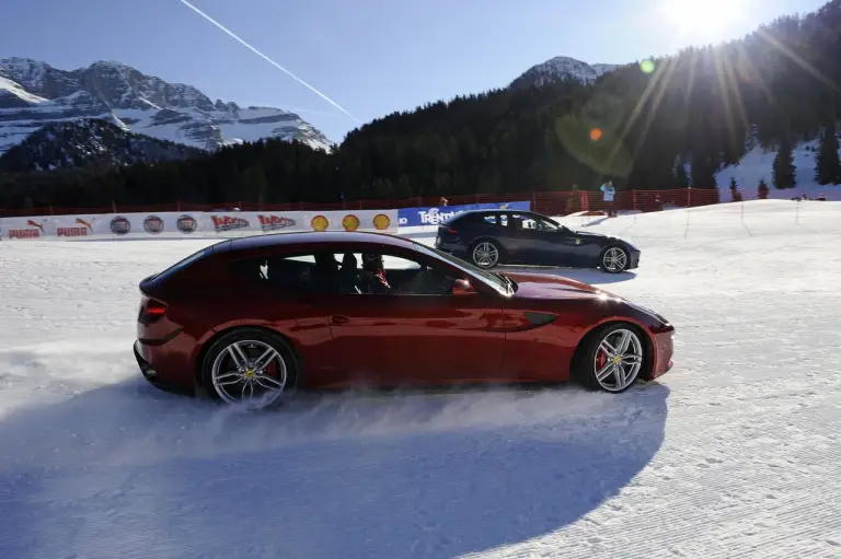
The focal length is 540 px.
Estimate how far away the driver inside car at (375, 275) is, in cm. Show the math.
Edge pixels: (375, 253), (375, 293)
Real size ≈ 29.8 cm
Size in the image = 293 - 253 = 40 px
Distance = focal length * real size / size in the image = 540 * 29.8 / 40 = 402.3 cm
